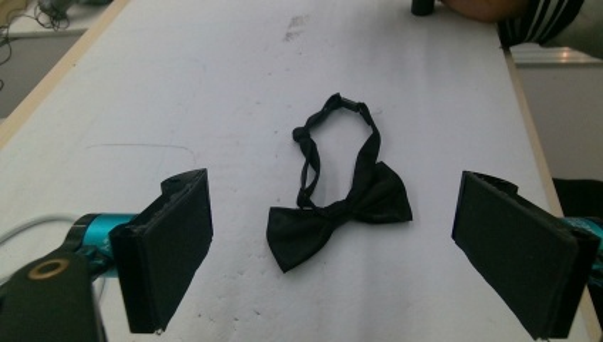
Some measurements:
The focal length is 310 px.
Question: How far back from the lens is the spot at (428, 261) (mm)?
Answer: 193

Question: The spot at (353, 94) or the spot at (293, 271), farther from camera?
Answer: spot at (353, 94)

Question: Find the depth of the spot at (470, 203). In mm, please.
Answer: 92

